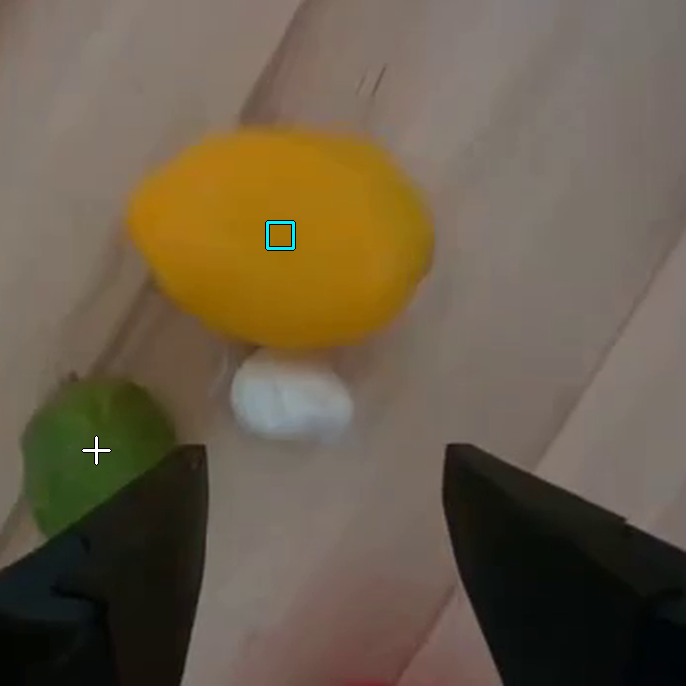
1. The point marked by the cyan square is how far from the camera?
15.3cm
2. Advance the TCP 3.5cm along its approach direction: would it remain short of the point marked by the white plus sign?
yes
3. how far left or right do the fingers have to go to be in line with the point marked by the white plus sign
5.7cm left
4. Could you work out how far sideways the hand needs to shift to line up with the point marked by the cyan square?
0.9cm left
